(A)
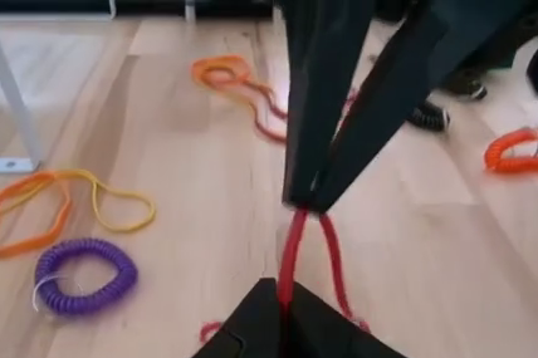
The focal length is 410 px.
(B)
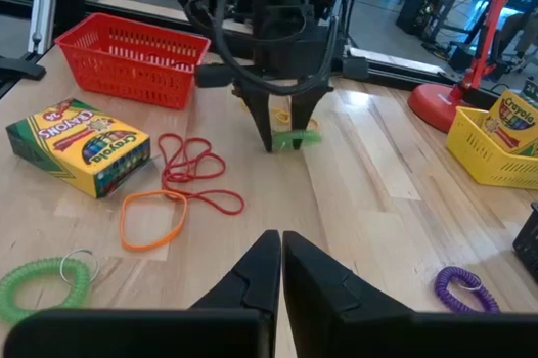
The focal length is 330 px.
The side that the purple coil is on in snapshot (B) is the right.
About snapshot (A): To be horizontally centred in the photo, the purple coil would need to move right.
